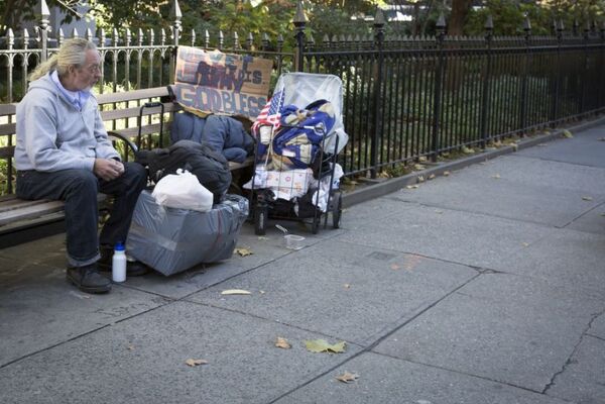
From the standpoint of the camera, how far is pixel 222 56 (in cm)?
766

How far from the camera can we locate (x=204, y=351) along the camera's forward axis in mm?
4617

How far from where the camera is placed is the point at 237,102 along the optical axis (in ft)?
25.2

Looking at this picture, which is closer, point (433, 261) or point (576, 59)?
point (433, 261)

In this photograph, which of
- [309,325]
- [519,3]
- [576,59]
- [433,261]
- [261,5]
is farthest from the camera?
[519,3]

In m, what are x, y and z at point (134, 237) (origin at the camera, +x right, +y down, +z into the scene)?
(-1.07, 0.23, 5.76)

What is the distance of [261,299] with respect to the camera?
18.1ft

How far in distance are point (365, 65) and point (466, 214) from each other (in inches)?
68.9

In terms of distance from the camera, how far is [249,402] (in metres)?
4.05

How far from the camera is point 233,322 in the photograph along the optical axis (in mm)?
5086

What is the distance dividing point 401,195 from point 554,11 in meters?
14.2

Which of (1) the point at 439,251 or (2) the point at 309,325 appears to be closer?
(2) the point at 309,325

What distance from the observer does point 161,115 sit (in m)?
7.11

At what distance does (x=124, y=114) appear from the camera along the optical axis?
6.80m

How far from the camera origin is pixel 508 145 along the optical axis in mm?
12242

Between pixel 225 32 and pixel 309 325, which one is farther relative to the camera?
pixel 225 32

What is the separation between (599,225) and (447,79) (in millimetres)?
2980

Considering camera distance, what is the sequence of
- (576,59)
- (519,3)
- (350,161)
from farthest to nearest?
(519,3) > (576,59) > (350,161)

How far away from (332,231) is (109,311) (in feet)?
8.54

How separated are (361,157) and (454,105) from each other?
220 centimetres

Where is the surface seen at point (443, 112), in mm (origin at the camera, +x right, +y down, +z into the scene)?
(1662, -1055, 10680)

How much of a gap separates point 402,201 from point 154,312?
13.4 ft

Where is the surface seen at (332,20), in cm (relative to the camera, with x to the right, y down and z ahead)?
(50, -302, 1506)
